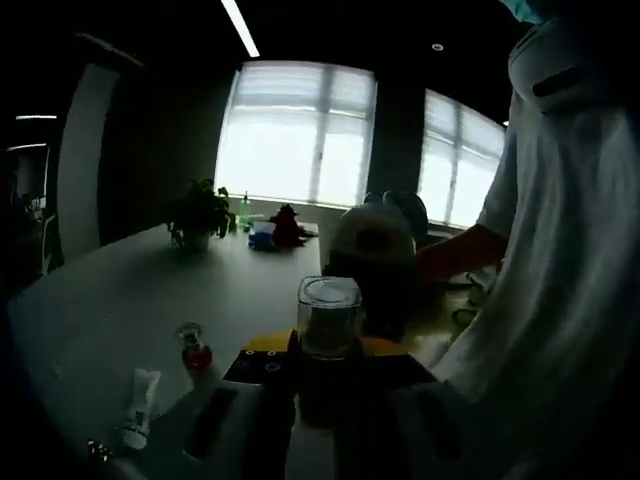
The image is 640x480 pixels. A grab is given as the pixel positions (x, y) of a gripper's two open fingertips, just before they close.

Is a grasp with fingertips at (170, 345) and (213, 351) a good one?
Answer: Yes

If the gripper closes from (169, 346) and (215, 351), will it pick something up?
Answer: Yes

